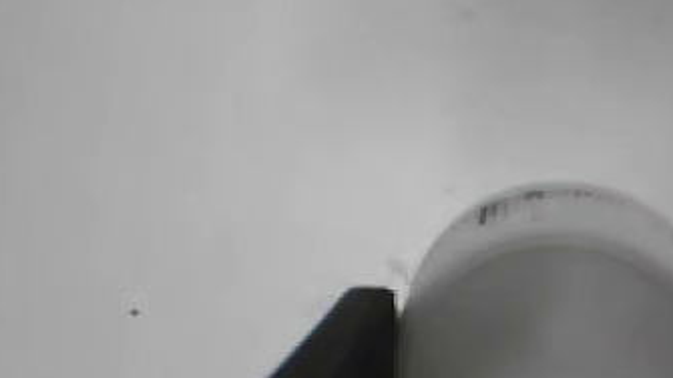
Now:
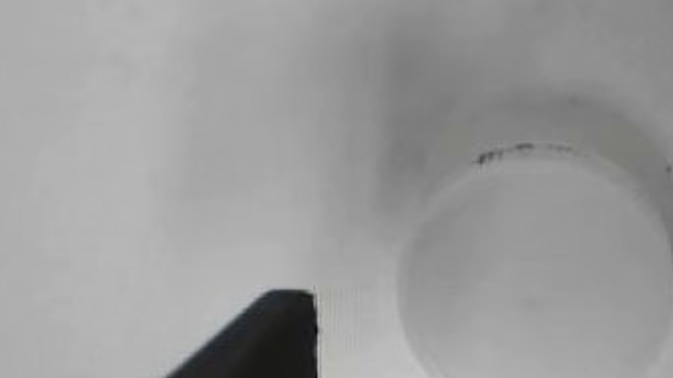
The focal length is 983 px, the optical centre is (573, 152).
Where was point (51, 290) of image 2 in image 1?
[197, 91]
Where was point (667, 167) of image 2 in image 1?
[621, 6]
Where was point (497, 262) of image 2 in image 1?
[505, 72]
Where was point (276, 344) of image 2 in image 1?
on the gripper
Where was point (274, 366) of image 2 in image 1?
on the gripper
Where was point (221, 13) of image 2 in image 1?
out of view
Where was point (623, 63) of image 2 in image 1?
out of view
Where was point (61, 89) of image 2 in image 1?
out of view
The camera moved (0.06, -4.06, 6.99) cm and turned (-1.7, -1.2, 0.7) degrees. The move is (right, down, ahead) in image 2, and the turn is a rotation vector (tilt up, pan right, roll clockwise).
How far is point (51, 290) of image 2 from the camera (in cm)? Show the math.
Same point in image 1: (197, 91)
Lens distortion: small
With the camera's turn undone = (197, 91) rotated by (1.7, 1.2, -0.7) degrees = (219, 67)
Disparity in y = 67 - 290 = -223 px
Pixels from centre = 67 - 152 = -85 px
Depth = (focal length * move down - pixels from centre * move ahead) / disparity = (983 * (-4.06) - (-85) * 6.99) / (-223) = (-3990.98 - (-594.15)) / (-223) = -3396.83 / (-223) = 15.2 cm
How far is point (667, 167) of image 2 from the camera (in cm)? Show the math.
Same point in image 1: (621, 6)
Lens distortion: small
With the camera's turn undone = (621, 6) rotated by (1.7, 1.2, -0.7) degrees = (640, -25)
Disparity in y = -25 - 167 = -192 px
Pixels from centre = -25 - 152 = -177 px
Depth = (focal length * move down - pixels from centre * move ahead) / disparity = (983 * (-4.06) - (-177) * 6.99) / (-192) = (-3990.98 - (-1237.23)) / (-192) = -2753.75 / (-192) = 14.3 cm
